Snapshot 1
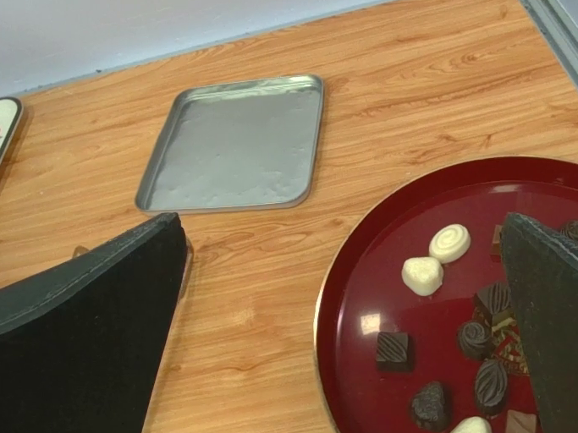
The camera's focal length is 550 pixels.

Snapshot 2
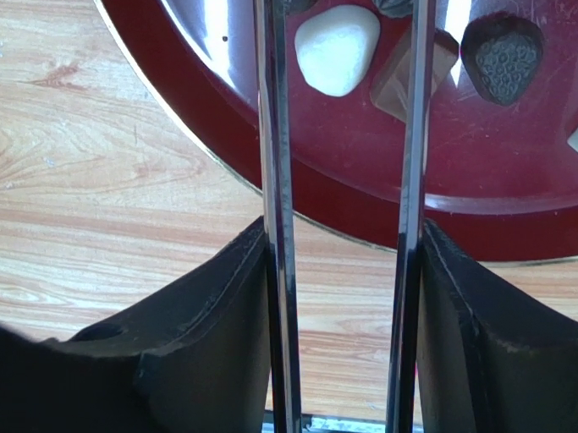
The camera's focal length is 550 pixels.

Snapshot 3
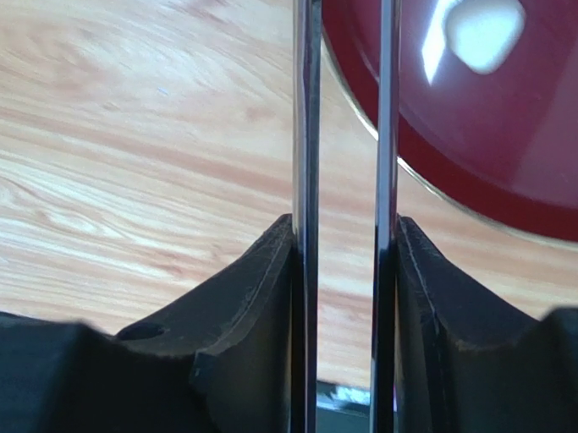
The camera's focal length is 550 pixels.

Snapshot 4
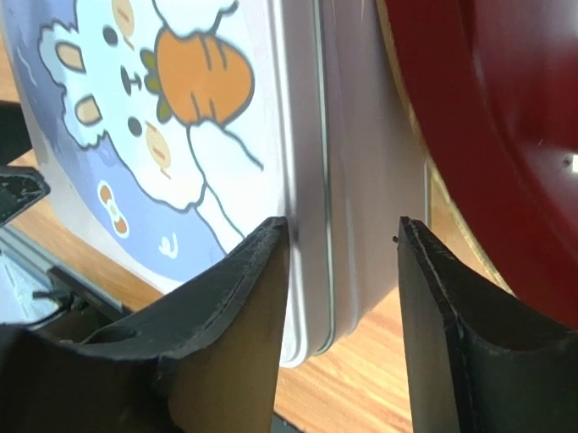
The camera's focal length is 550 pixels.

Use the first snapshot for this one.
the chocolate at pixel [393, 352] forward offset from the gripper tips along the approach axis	0.07 metres
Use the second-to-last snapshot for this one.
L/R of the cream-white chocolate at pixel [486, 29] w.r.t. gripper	right
